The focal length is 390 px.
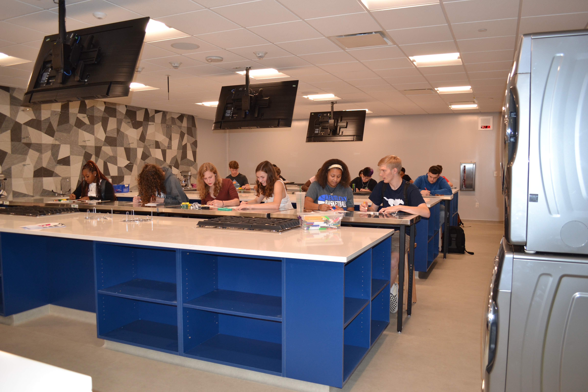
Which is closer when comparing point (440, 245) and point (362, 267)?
point (362, 267)

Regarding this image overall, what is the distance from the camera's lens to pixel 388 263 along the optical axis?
3.18 metres

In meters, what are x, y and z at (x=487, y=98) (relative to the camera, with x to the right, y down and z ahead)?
(3.89, -1.96, 7.88)

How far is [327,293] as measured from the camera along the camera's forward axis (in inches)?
85.7

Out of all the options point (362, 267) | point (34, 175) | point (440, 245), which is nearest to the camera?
point (362, 267)

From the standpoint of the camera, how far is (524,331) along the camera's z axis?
1.16 m

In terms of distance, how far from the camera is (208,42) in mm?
4602

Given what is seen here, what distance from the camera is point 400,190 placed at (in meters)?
3.91

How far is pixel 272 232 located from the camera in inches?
111

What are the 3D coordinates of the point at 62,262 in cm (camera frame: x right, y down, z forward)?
(-215, 62, 365)

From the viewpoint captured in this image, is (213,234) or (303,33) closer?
(213,234)

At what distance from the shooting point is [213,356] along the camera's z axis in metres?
2.54

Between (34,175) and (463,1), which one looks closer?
(463,1)

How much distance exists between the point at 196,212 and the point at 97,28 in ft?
5.84

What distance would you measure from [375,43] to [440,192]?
10.4ft

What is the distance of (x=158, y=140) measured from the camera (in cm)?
999

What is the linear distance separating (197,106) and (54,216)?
583 cm

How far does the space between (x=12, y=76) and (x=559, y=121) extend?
24.1 ft

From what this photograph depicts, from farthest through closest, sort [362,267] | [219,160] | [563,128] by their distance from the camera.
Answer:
[219,160] > [362,267] > [563,128]

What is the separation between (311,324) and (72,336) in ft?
7.21

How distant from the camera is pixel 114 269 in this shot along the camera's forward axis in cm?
297

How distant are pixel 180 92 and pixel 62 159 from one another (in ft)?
9.04

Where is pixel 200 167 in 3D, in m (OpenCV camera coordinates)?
(-1.15, -0.36, 4.85)
